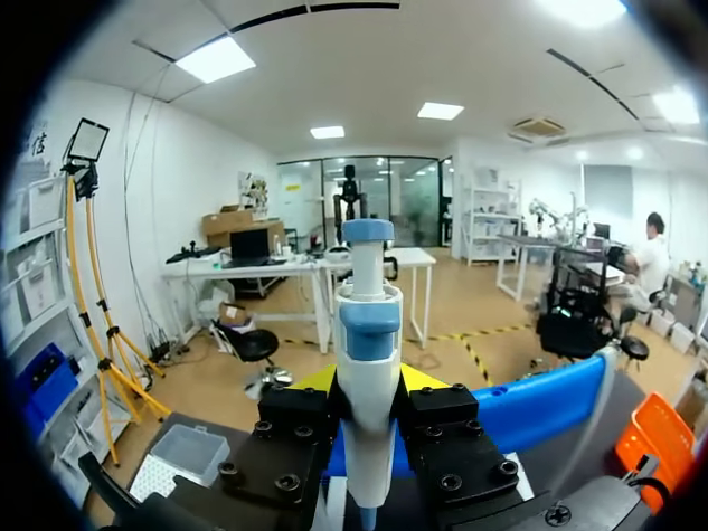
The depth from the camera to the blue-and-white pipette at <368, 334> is 7.8 centimeters.
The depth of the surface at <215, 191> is 289.4 centimeters.
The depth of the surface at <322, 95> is 249.5 centimeters.
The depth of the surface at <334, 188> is 538.6 centimeters.
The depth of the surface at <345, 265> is 155.8 centimeters.
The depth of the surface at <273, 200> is 517.6 centimeters.
